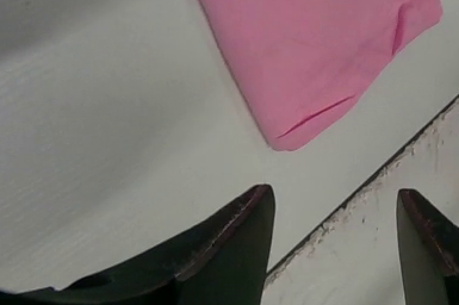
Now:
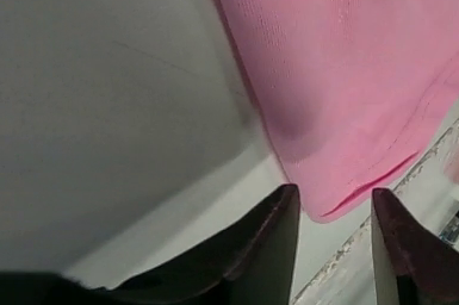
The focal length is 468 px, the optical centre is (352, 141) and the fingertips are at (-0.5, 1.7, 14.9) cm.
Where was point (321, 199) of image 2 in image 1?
[272, 117]
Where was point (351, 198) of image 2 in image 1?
[300, 124]
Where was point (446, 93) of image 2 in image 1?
[378, 57]
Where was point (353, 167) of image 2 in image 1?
[296, 93]
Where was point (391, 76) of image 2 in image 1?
[314, 26]
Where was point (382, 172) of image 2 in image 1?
[323, 105]
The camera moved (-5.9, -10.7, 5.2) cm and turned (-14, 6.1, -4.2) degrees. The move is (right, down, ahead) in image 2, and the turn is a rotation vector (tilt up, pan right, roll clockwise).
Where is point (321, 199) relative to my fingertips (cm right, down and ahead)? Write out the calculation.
In image 1: (272, 117)
Lens distortion: small
Corrected for the turn = (272, 117) rotated by (14, -6.1, 4.2) degrees = (221, -12)
Parallax in y = -12 - 199 = -211 px
Pixels from centre = -12 - 141 = -153 px
Depth = (focal length * move down - pixels from centre * move ahead) / parallax = (468 * (-10.7) - (-153) * 5.2) / (-211) = (-5007.6 - (-795.6)) / (-211) = -4212 / (-211) = 20.0 cm
Right of the camera = (x - centre x) * depth / focal length = (321 - 352) * 20.0 / 468 = -1.3 cm
Down from the camera = (y - centre y) * depth / focal length = (199 - 141) * 20.0 / 468 = 2.5 cm
Offset = (right, down, depth) - fingertips = (-1.3, 2.5, 20.0) - (-0.5, 1.7, 14.9) = (-0.8, 0.8, 5.1) cm
Between the fingers? no
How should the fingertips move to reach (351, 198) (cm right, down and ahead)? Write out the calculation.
In image 1: (300, 124)
Lens distortion: small
Corrected for the turn = (300, 124) rotated by (14, -6.1, 4.2) degrees = (251, -1)
Parallax in y = -1 - 198 = -199 px
Pixels from centre = -1 - 141 = -142 px
Depth = (focal length * move down - pixels from centre * move ahead) / parallax = (468 * (-10.7) - (-142) * 5.2) / (-199) = (-5007.6 - (-738.4)) / (-199) = -4269.2 / (-199) = 21.5 cm
Right of the camera = (x - centre x) * depth / focal length = (351 - 352) * 21.5 / 468 = 0.0 cm
Down from the camera = (y - centre y) * depth / focal length = (198 - 141) * 21.5 / 468 = 2.6 cm
Offset = (right, down, depth) - fingertips = (0.0, 2.6, 21.5) - (-0.5, 1.7, 14.9) = (0.5, 0.9, 6.6) cm
Between the fingers? no
